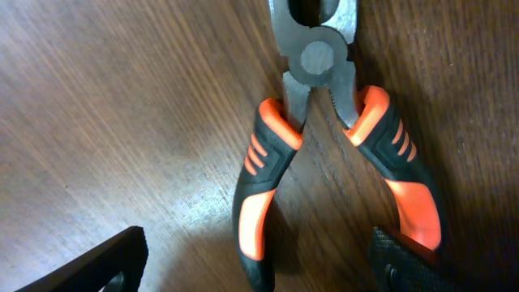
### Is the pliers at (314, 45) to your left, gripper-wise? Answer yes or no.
no

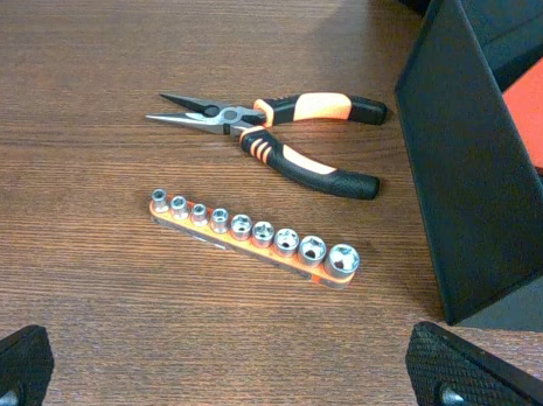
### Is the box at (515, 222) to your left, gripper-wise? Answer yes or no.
no

